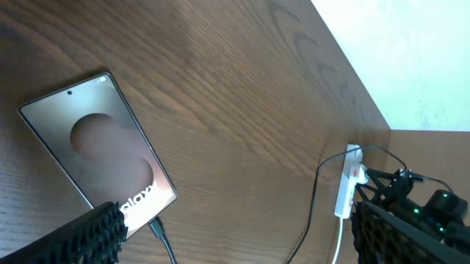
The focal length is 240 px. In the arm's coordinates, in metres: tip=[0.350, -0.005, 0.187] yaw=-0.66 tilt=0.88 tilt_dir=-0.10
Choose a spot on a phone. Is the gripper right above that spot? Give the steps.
Phone: at (81, 119)
Spot straight below the gripper: (95, 161)
Error right in the picture ≈ -0.011 m
Error up in the picture ≈ 0.039 m
Picture right, in the arm's axes = (cos(yaw), sin(yaw)) = (cos(-0.66), sin(-0.66)) = (0.790, -0.613)
Picture up, in the arm's axes = (-sin(yaw), cos(yaw)) = (0.613, 0.790)
Move = error right * picture right + error up * picture up = -0.011 * (0.790, -0.613) + 0.039 * (0.613, 0.790) = (0.015, 0.038) m
Goal = tip + move = (0.350, -0.005) + (0.015, 0.038) = (0.365, 0.033) m
Distance to move = sqrt(0.015^2 + 0.038^2) = 0.041 m
Lined up (within 0.02 m)? 0.041 >= 0.02, so no
